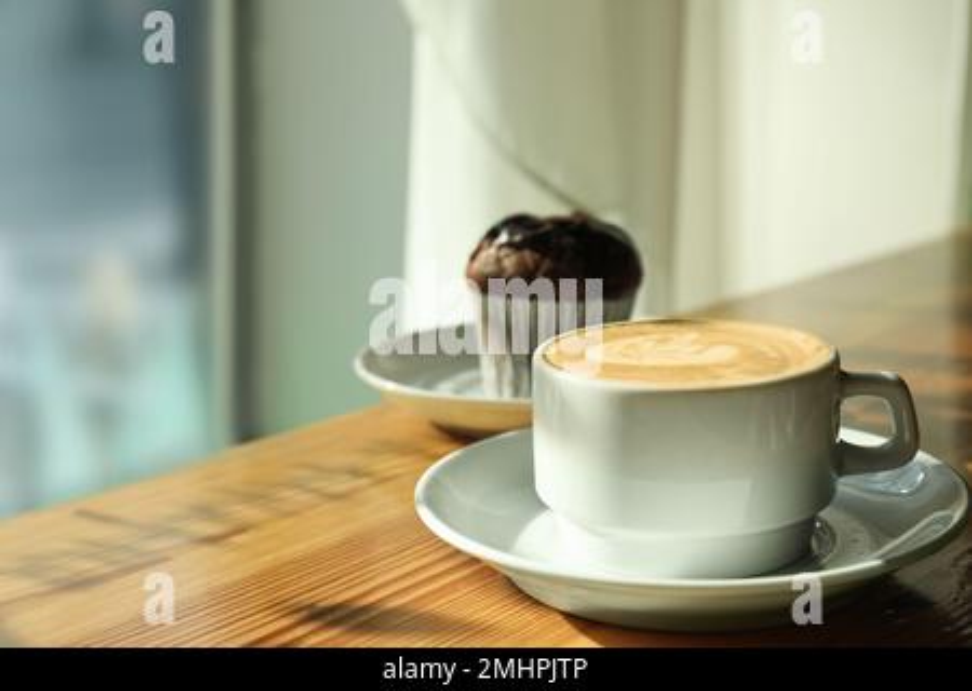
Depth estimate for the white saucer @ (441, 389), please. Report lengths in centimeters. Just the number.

85.1

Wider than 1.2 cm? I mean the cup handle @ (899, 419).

Yes.

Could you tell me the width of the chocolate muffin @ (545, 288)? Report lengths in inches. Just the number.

2.8

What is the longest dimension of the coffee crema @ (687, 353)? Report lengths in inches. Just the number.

3.4

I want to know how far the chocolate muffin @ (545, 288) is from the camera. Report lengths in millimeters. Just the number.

805

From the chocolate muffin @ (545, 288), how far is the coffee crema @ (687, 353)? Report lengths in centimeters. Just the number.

17.4

